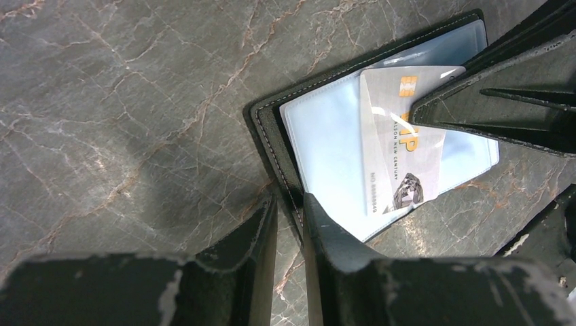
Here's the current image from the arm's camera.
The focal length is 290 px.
distance between the surface at <200, 180> and the whitish credit card located at <401, 135>: 11.3 centimeters
viewer distance to the surface at <118, 163>: 12.2 centimeters
the whitish credit card located at <401, 135> range from camera: 16.9 centimeters
depth reading for the surface at <342, 183>: 16.3 centimeters
proximity winner the surface at <200, 180> vs the surface at <550, 268>: The surface at <200, 180>
distance from camera to the surface at <34, 266>: 3.3 centimeters
the surface at <284, 277> range from camera: 16.5 centimeters
the surface at <92, 146> observed depth: 11.7 centimeters
